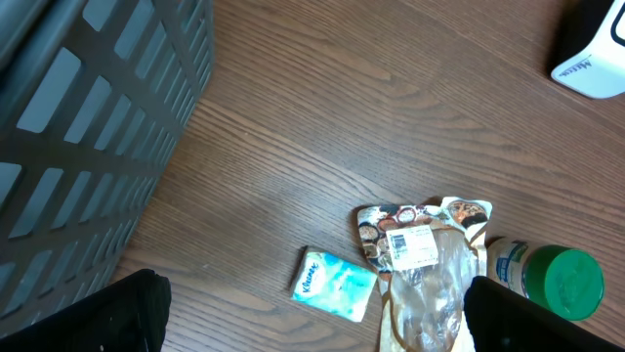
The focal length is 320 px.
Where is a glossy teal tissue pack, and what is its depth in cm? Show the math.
Position in the image: (333, 285)
Edge pixels: (298, 271), (368, 297)
Size in the image = √((368 − 298)² + (297 − 271)²) = 75 px
Actual size ≈ 7.5 cm
Depth = focal length × actual size ÷ size in the image = 320 × 7.5 ÷ 75 = 32.0 cm
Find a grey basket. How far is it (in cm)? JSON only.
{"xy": [107, 59], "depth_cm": 12.4}
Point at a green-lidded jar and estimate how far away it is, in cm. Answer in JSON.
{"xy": [552, 273], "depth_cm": 28.8}
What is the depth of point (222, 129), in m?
0.330
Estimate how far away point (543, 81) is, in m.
0.401
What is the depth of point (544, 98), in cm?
40.0
